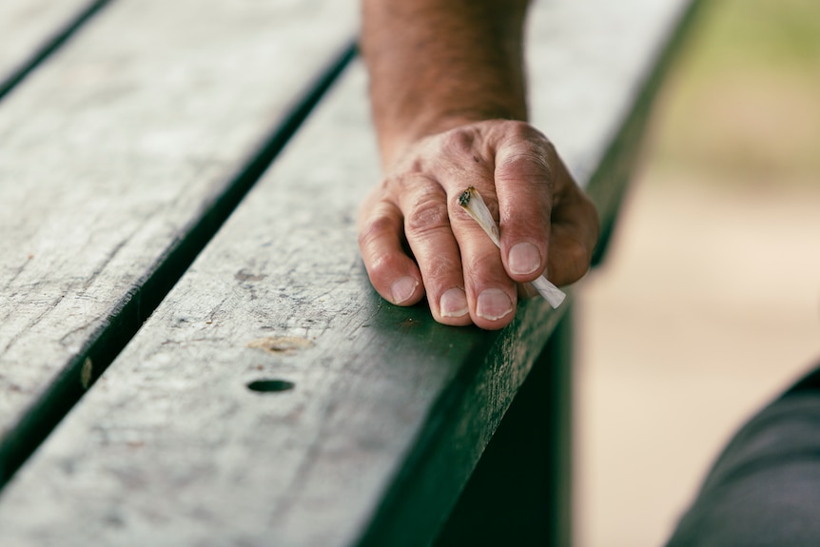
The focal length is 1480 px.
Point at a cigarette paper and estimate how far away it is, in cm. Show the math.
Location: (492, 231)
Opposite edges: (461, 192), (560, 304)
Size in pixels = √((560 − 461)² + (304 − 192)²) = 149 px
Actual size ≈ 5.6 cm
Distance = focal length × actual size / size in pixels = 1480 × 5.6 / 149 = 55.6 cm
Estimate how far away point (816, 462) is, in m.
0.688
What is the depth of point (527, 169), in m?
0.573
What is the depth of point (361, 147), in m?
0.728
